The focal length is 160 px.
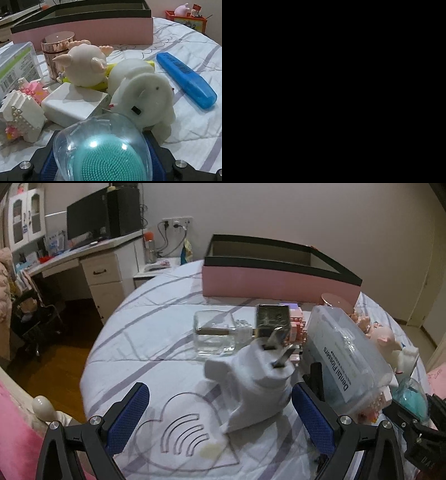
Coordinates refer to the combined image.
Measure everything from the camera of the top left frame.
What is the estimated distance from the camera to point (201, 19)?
1.02 metres

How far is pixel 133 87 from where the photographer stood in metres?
0.10

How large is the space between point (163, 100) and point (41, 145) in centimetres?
9.9

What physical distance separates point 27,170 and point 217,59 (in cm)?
26.5

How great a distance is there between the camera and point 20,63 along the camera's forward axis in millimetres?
140

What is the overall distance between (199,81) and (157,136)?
7.3cm

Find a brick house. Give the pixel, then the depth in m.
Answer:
(22, 116), 0.107 m

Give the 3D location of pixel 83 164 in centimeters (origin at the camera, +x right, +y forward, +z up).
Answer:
(-1.4, 7.4, -3.7)

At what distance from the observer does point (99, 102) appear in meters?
0.13

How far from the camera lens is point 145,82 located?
0.10 m

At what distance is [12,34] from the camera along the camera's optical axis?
0.883ft

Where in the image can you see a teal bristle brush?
(112,172)

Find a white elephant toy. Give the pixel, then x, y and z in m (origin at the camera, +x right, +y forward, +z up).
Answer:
(146, 98), at (0.023, 0.100, -0.005)

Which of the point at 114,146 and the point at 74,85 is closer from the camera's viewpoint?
the point at 114,146

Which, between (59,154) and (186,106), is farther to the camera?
(186,106)

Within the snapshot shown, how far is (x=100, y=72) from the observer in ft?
0.42

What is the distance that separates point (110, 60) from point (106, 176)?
0.556ft

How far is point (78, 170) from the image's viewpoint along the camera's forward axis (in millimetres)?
72

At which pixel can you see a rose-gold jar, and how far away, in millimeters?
(57, 49), 172 millimeters

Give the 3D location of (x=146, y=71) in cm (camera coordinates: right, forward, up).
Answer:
(2.4, 10.2, 1.2)

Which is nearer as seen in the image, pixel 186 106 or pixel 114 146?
pixel 114 146

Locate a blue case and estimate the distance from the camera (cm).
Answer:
(187, 80), 14.7 cm

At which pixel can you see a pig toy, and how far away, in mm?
(84,67), 128 mm
